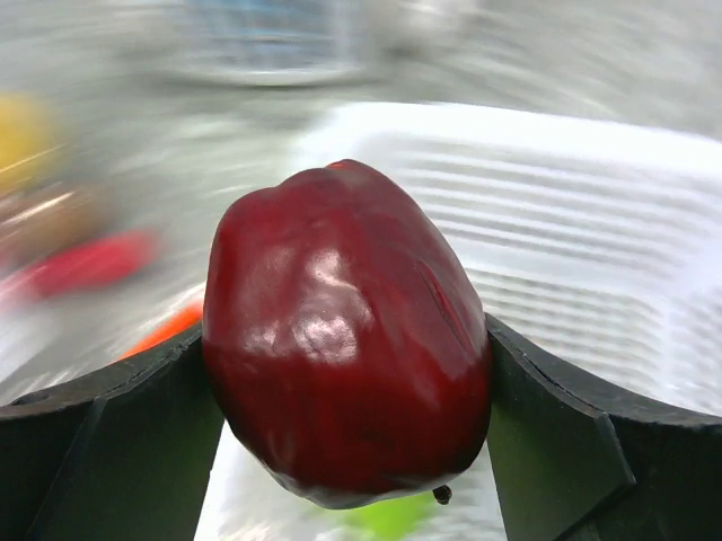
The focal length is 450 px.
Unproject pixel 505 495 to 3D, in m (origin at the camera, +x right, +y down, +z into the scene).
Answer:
(0.035, 0.059, 0.113)

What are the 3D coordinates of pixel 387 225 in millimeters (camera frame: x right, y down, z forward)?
(4, -10, 107)

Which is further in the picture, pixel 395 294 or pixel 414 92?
pixel 414 92

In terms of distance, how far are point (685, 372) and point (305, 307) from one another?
0.261 meters

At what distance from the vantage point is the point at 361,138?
0.237 metres

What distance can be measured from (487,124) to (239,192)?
20.5cm

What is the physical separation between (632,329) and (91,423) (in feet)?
0.989

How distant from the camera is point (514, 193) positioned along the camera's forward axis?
25.2 cm

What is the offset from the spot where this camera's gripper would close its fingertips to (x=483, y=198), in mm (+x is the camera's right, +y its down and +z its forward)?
(73, -60, 113)

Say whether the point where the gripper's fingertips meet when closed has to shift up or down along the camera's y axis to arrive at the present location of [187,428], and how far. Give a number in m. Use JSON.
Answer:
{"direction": "down", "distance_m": 0.021}

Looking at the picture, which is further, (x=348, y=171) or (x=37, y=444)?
(x=348, y=171)

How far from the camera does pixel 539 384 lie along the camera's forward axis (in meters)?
0.090

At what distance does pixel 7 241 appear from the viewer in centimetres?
33.9

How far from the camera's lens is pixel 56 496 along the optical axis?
0.214ft

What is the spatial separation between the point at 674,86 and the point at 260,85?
1.120ft

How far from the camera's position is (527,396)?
97mm

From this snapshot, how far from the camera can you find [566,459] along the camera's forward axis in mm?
78

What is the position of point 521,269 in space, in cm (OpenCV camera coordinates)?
(10.4, 0.1, 30.2)

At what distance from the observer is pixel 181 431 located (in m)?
0.105

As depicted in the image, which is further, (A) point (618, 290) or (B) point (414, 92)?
(B) point (414, 92)

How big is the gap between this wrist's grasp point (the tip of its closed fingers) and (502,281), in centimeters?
18.1

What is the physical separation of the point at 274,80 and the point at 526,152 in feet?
0.768

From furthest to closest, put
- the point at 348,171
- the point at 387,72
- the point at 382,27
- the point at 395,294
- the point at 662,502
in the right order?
the point at 387,72 → the point at 382,27 → the point at 348,171 → the point at 395,294 → the point at 662,502

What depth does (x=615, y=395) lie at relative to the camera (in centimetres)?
8.1

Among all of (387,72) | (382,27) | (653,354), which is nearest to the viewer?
(653,354)

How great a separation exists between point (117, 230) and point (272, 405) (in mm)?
309

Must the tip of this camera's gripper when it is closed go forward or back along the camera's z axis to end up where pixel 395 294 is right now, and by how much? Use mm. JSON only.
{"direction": "back", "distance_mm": 51}
